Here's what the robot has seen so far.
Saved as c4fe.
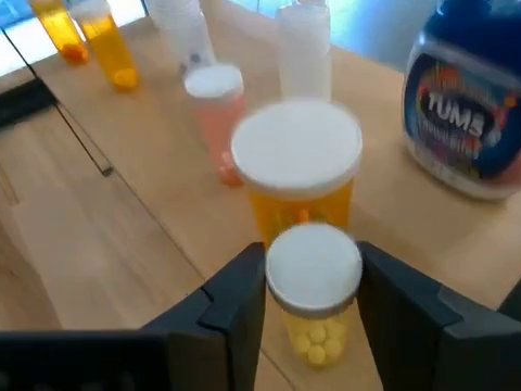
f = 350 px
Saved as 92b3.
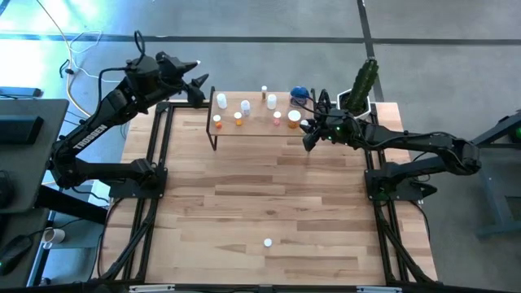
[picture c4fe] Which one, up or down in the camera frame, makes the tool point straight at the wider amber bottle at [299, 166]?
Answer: I'd say up.
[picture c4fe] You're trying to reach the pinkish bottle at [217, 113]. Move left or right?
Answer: My answer: left.
